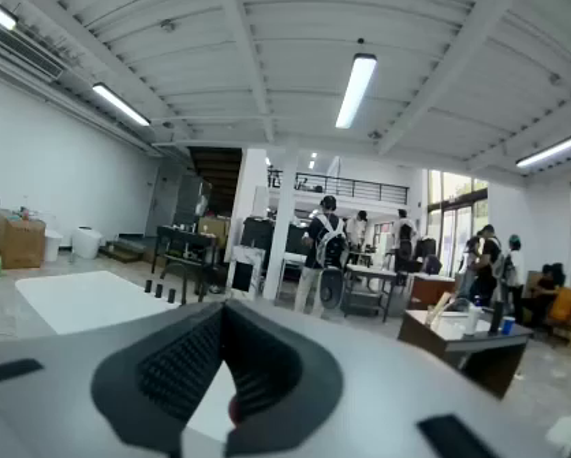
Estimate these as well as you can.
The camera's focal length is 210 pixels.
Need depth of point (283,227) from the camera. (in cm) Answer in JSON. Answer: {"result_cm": 342.0}
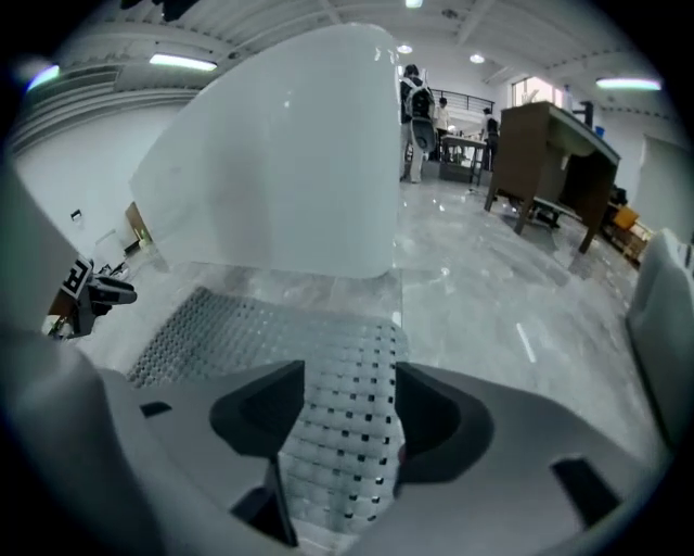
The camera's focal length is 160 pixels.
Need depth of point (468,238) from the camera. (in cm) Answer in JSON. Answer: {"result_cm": 59.8}
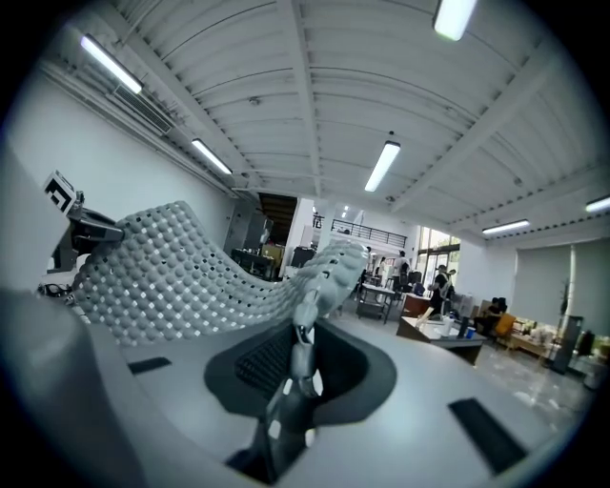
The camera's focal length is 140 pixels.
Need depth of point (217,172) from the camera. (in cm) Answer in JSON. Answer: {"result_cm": 322.1}
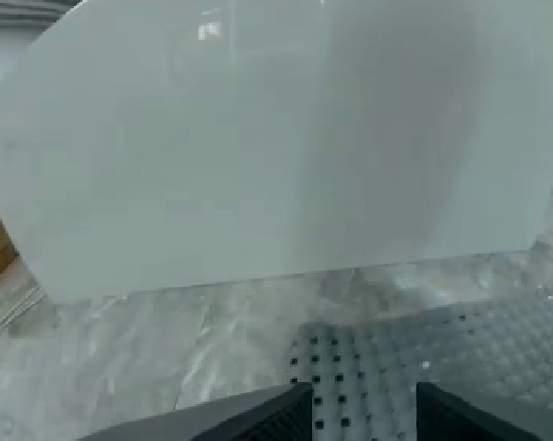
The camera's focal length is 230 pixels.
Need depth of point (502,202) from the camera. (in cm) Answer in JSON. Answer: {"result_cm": 31.6}
